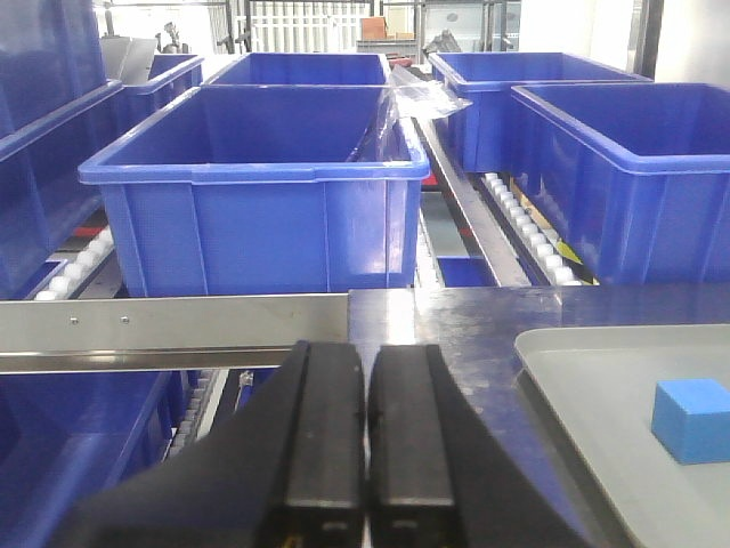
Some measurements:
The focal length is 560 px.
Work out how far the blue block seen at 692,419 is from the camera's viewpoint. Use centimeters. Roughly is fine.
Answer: roughly 31cm
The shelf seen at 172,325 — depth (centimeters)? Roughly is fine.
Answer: roughly 63cm
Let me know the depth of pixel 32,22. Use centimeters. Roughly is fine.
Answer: roughly 71cm
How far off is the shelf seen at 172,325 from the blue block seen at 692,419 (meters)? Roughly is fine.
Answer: roughly 0.50m
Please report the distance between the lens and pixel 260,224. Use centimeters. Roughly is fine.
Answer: roughly 59cm
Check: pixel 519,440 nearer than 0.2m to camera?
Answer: no
